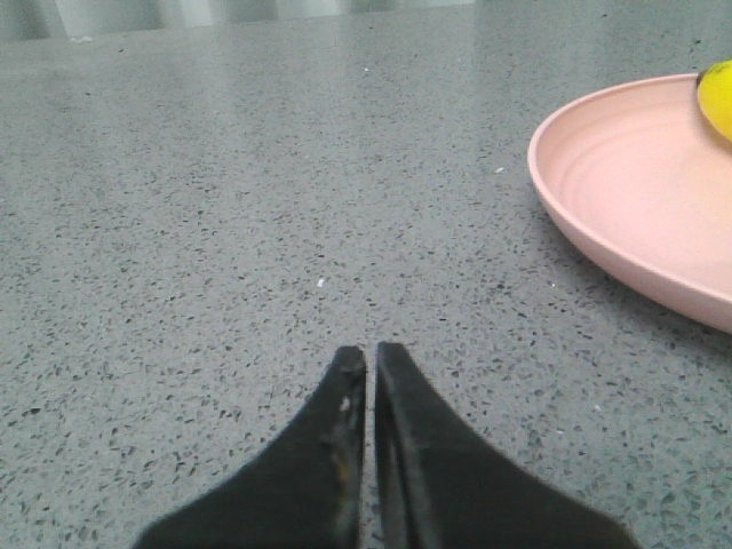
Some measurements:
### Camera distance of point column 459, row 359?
182 mm

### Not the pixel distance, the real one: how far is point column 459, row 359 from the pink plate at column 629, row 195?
123 mm

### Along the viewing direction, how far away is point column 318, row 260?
235 mm

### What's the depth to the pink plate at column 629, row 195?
248 mm

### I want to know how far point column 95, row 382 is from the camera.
187 mm

